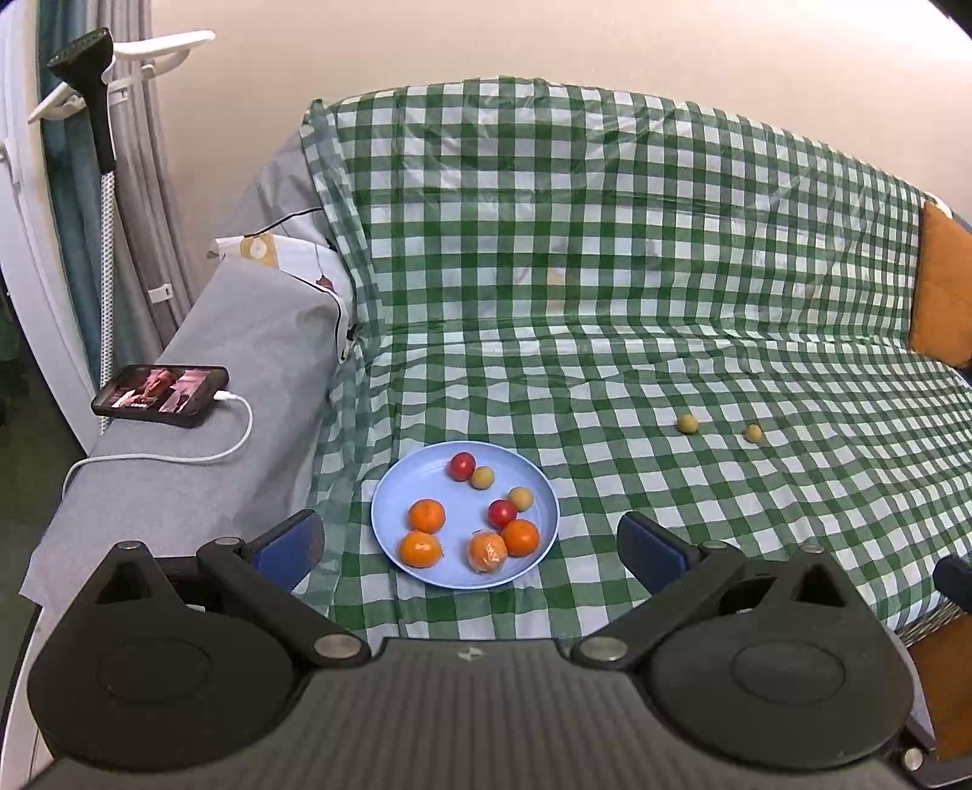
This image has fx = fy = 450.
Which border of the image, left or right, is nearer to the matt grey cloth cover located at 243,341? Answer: Left
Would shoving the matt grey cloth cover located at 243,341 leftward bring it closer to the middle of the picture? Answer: No
